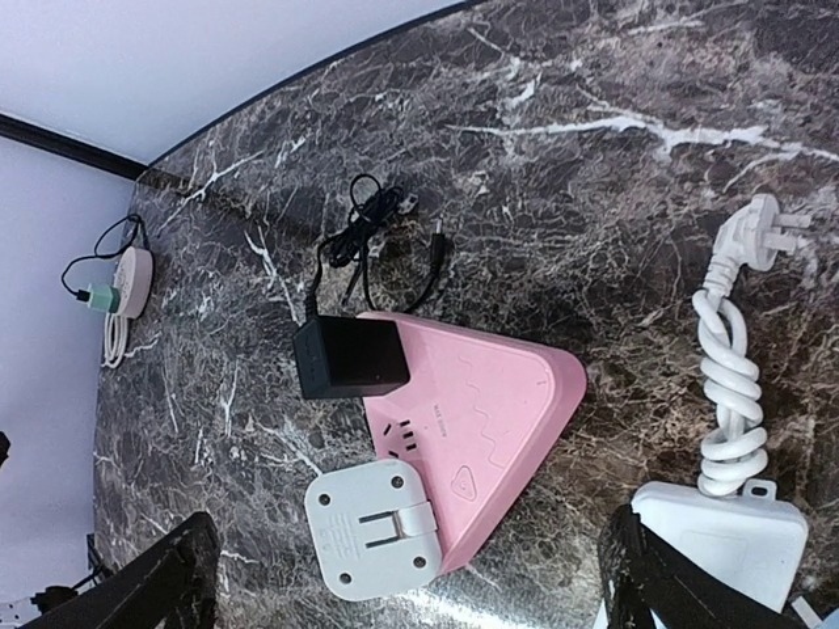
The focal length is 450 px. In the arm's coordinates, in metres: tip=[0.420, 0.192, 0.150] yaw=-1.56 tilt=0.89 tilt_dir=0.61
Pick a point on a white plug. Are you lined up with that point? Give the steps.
White plug: at (371, 516)
Where the gripper would land, going straight down: (569, 476)
Offset right in the picture: about -0.077 m
Offset up in the picture: about -0.015 m
Picture right, in the arm's axes = (cos(yaw), sin(yaw)) = (cos(-1.56), sin(-1.56)) = (0.011, -1.000)
Picture up, in the arm's axes = (-sin(yaw), cos(yaw)) = (1.000, 0.011)
Move = offset right * picture right + offset up * picture up = -0.077 * (0.011, -1.000) + (-0.015) * (1.000, 0.011) = (-0.016, 0.077) m
Goal = tip + move = (0.420, 0.192) + (-0.016, 0.077) = (0.404, 0.269) m
Distance to move = sqrt((-0.016)^2 + 0.077^2) = 0.079 m
Lined up (within 0.02 m)? 0.079 >= 0.02, so no
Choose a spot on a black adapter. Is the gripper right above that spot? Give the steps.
Black adapter: at (345, 357)
Where the gripper would land, going straight down: (569, 476)
Offset right in the picture: about -0.078 m
Offset up in the picture: about 0.060 m
Picture right, in the arm's axes = (cos(yaw), sin(yaw)) = (cos(-1.56), sin(-1.56)) = (0.011, -1.000)
Picture up, in the arm's axes = (-sin(yaw), cos(yaw)) = (1.000, 0.011)
Move = offset right * picture right + offset up * picture up = -0.078 * (0.011, -1.000) + 0.060 * (1.000, 0.011) = (0.059, 0.079) m
Goal = tip + move = (0.420, 0.192) + (0.059, 0.079) = (0.479, 0.271) m
Distance to move = sqrt(0.059^2 + 0.079^2) = 0.099 m
Lined up (within 0.02 m)? 0.099 >= 0.02, so no
